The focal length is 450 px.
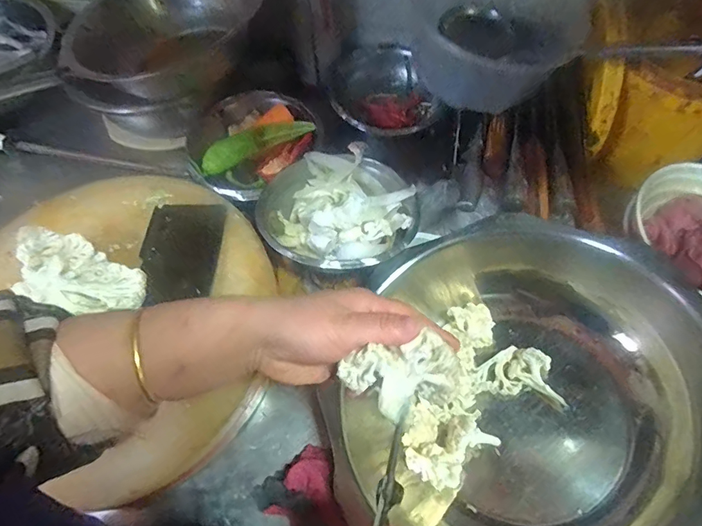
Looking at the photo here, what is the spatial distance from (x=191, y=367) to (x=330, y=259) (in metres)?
0.233

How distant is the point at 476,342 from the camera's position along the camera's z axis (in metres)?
0.536

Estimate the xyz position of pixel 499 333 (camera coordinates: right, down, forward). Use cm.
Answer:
(18.2, 8.7, 55.3)

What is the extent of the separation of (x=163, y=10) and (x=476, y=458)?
77.6cm

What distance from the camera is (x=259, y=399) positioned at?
0.541m

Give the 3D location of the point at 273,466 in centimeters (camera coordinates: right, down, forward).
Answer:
(-8.9, 23.4, 51.8)

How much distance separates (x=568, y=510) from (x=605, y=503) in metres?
0.036

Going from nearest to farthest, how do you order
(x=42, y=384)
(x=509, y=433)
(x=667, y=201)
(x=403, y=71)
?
(x=42, y=384)
(x=509, y=433)
(x=667, y=201)
(x=403, y=71)

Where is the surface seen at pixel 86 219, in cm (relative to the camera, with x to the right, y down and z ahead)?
(-35.2, -5.8, 59.9)

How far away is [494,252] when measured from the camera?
53.6 centimetres

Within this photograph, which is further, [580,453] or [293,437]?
[293,437]

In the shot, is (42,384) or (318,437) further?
(318,437)

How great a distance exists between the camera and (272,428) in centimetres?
53.7

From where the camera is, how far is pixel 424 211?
0.600 m

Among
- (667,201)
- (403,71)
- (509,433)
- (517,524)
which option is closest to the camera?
(517,524)

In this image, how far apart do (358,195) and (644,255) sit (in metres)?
0.312

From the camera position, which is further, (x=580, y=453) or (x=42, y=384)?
(x=580, y=453)

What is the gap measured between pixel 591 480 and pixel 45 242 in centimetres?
64.5

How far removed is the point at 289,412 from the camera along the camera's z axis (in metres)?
0.546

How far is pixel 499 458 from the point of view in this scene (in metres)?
0.488

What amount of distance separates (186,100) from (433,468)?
57.3 cm

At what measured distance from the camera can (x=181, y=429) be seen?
47.6cm

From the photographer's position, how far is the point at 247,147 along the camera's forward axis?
653mm
